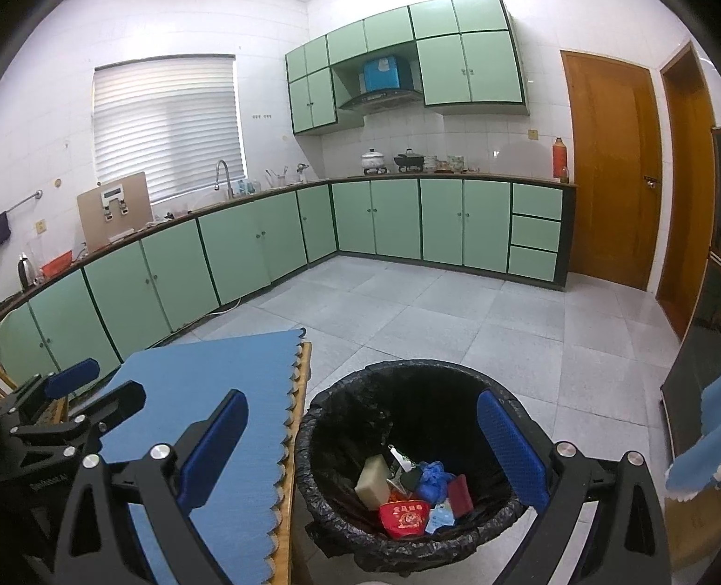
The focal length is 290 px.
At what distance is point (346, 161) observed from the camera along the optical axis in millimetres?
3002

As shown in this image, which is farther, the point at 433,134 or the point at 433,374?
the point at 433,134

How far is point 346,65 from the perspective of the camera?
83.59 inches

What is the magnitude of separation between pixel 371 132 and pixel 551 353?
262.8 cm

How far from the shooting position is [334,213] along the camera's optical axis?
273.0 cm

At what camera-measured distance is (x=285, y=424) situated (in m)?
0.403

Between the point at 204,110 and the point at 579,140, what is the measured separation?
3.171m

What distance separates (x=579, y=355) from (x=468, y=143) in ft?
6.405

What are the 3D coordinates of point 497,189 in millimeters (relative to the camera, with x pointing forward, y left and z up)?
(1742, -949, 735)

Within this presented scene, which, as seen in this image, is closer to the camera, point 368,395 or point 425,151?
point 368,395

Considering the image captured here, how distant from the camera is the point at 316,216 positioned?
2566 mm

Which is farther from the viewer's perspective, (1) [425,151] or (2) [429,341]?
(1) [425,151]

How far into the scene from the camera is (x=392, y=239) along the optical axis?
2.459m

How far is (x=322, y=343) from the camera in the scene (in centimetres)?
151.3

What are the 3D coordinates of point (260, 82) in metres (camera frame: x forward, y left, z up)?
(2.225, 1.027, 2.186)

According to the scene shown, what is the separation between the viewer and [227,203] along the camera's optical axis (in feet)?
5.974

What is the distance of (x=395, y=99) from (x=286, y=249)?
163.0cm

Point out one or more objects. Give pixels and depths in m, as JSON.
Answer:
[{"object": "tan block", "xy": [374, 476], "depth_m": 0.438}, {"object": "red packet", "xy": [404, 518], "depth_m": 0.375}, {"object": "wooden table", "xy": [284, 527], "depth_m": 0.254}]
